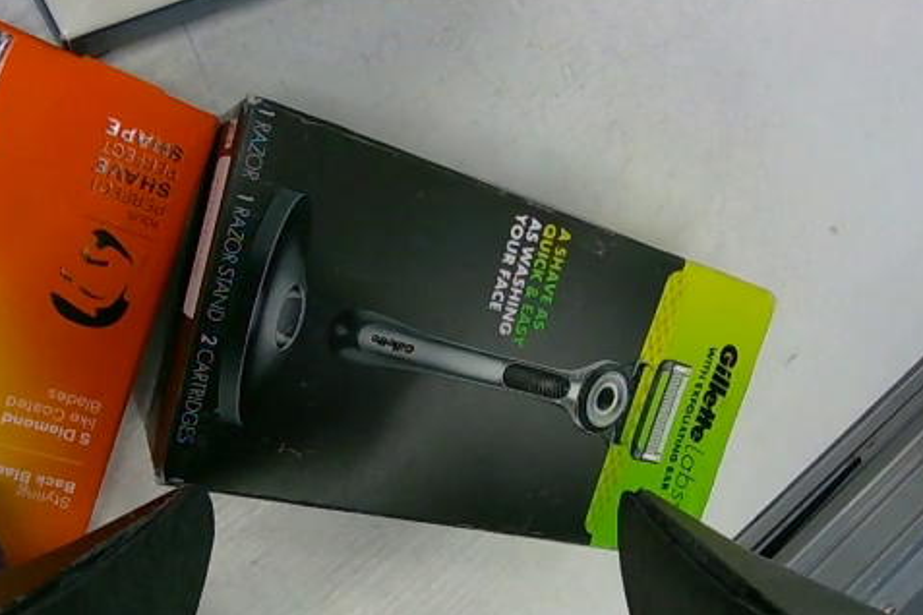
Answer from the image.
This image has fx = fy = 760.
how far do the fingers have to go forward to get to the pile orange pack Approximately 3.1 in.
Is the pile orange pack located at the right of the gripper, in this picture? (yes/no) no
